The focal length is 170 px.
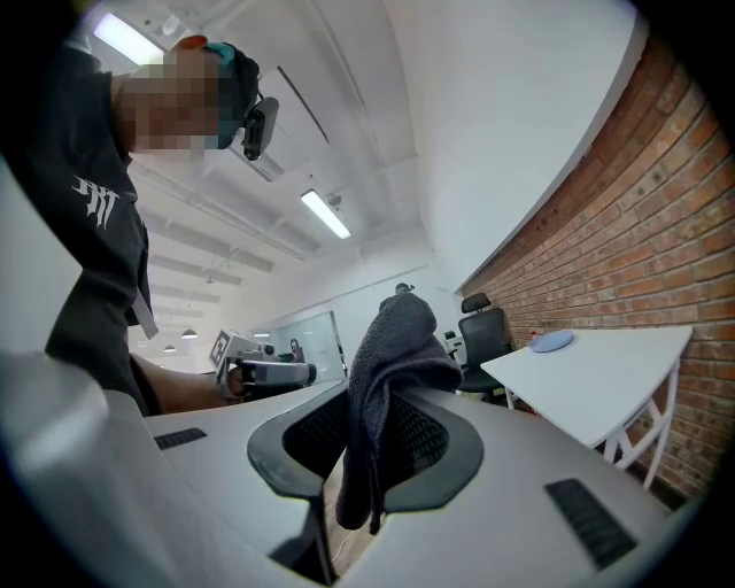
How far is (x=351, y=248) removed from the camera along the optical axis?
12.172 feet

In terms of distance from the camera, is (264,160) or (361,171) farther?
(361,171)

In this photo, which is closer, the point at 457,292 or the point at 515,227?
the point at 515,227

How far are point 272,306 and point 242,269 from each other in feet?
3.750

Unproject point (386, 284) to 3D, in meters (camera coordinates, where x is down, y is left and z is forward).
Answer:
(-0.244, -0.367, 3.406)

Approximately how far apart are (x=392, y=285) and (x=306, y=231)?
196.4 centimetres

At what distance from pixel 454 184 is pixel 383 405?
190.4 cm

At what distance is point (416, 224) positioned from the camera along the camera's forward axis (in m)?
3.417

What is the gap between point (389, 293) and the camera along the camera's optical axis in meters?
3.362

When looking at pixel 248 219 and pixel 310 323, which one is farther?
pixel 310 323

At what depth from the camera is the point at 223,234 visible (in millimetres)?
2372

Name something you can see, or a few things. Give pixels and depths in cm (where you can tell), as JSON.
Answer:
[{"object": "white table", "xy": [609, 380]}, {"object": "cloth", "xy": [396, 334], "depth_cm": 9.0}, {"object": "brick wall", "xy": [666, 208]}]

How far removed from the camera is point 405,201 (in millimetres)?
2824

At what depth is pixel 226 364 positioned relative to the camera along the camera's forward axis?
19.0cm

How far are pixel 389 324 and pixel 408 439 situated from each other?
6.2 cm

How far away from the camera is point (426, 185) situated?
2136 millimetres

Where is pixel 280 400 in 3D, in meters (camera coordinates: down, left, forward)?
(0.049, 0.041, 0.070)

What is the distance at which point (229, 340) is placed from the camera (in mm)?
210
